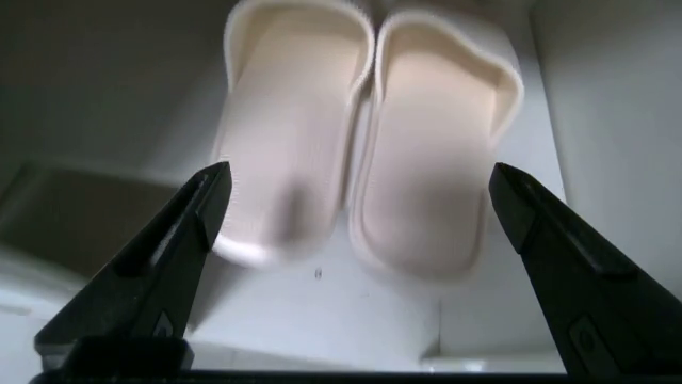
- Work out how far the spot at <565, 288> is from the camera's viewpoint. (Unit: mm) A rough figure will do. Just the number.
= 89
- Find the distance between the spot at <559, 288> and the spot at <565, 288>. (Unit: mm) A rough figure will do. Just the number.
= 2
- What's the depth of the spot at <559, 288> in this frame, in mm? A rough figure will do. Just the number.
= 91
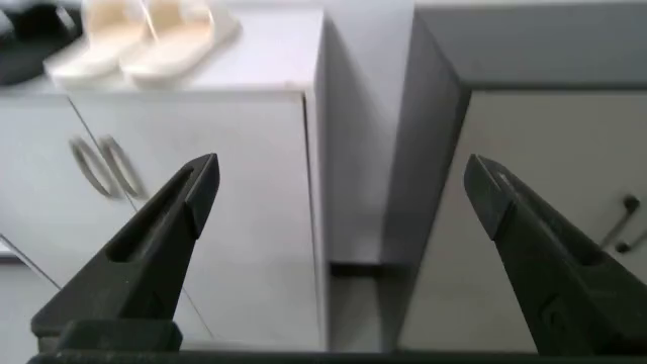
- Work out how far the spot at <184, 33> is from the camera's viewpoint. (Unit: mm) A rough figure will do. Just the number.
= 423
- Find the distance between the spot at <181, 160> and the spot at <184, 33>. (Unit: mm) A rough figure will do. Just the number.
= 170
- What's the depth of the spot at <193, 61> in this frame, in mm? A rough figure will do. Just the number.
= 368
